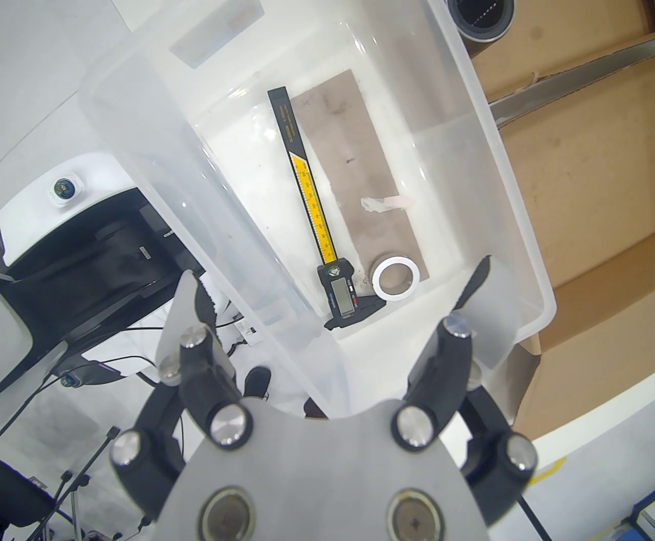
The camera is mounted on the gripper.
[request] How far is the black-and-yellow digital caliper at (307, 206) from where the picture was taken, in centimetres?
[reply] 23.0 cm
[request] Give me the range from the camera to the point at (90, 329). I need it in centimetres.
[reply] 66.1 cm
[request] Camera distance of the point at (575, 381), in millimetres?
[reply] 300 mm
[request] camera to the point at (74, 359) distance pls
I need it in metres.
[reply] 0.654 m
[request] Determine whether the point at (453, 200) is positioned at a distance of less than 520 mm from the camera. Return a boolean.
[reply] True
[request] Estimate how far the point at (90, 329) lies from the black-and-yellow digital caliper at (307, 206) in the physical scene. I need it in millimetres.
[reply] 825 mm
